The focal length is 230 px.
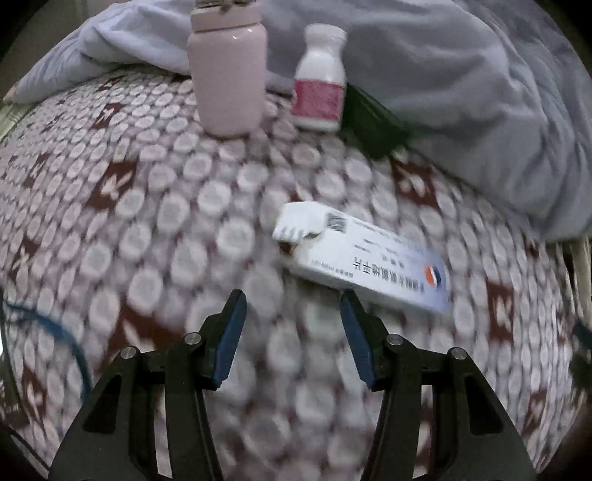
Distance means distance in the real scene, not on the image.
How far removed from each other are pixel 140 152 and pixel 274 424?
24.4 centimetres

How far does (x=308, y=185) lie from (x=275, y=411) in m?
0.16

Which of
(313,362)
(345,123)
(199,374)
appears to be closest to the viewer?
(199,374)

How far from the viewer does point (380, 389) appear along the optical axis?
0.209ft

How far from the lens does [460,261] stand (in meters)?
0.16

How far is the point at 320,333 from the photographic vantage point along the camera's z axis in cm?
12.5

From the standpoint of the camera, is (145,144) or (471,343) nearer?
(471,343)

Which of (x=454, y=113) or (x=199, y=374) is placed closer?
(x=199, y=374)

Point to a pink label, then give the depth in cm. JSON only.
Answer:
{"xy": [319, 85], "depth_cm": 16.8}

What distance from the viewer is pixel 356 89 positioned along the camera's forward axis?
0.578 feet

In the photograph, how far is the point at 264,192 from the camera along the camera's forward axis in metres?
0.16

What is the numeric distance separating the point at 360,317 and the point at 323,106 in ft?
0.58

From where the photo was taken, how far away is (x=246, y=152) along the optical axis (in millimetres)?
185

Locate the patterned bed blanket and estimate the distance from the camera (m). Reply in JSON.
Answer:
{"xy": [147, 221], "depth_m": 0.141}

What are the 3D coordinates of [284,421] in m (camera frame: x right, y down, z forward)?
(-0.005, 0.098, 0.096)

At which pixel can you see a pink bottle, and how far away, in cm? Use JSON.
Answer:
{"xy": [227, 70], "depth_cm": 13.5}

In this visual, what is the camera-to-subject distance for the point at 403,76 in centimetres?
15.5

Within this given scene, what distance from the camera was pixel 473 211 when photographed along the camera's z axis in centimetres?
18.9

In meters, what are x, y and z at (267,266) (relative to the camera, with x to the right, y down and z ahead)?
(-0.016, 0.016, 0.140)

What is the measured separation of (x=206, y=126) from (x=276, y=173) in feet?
0.31
